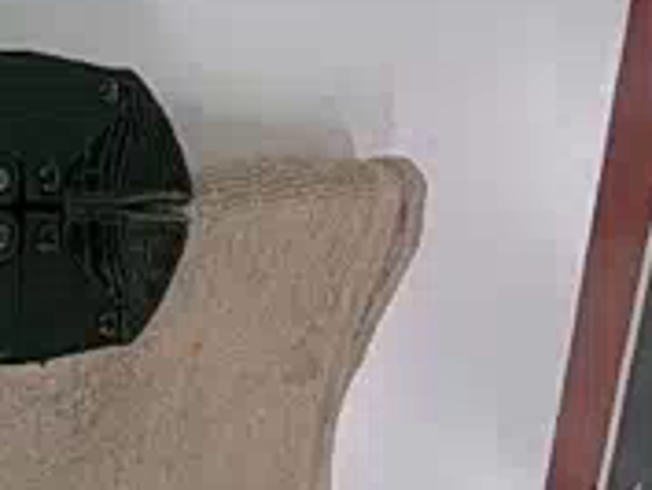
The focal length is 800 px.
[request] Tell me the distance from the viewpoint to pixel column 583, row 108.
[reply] Close to 44.5 centimeters.
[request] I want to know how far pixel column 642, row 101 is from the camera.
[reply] Close to 268.0 centimeters.
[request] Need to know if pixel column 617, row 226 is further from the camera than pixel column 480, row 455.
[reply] Yep
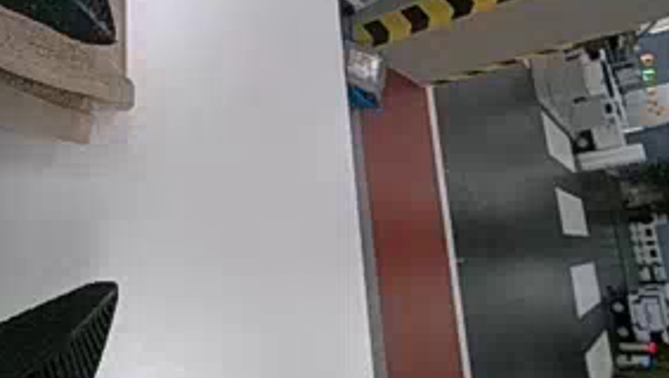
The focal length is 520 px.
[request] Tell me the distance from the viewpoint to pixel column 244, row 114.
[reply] Close to 36.6 centimeters.
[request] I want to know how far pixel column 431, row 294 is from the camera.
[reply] Close to 277.4 centimeters.
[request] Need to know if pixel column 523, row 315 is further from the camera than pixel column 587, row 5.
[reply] Yep
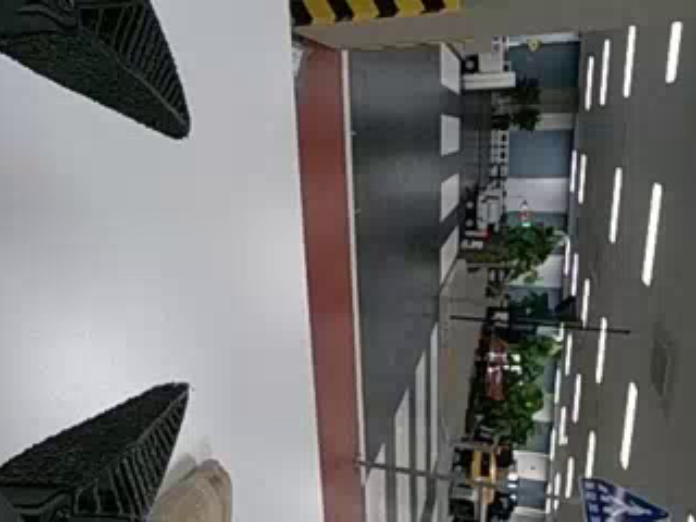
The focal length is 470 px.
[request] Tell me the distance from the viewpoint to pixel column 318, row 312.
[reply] Close to 289.3 centimeters.
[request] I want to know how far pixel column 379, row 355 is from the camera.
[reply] Close to 407.8 centimeters.
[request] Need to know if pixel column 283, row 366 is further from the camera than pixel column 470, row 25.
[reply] Nope
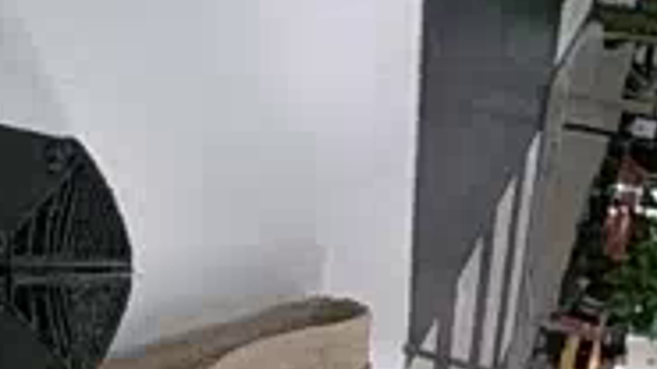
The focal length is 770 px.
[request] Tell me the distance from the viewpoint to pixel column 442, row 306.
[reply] Close to 451.6 centimeters.
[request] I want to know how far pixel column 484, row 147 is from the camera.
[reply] Close to 473.2 centimeters.
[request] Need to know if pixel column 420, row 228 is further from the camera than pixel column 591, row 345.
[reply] Nope
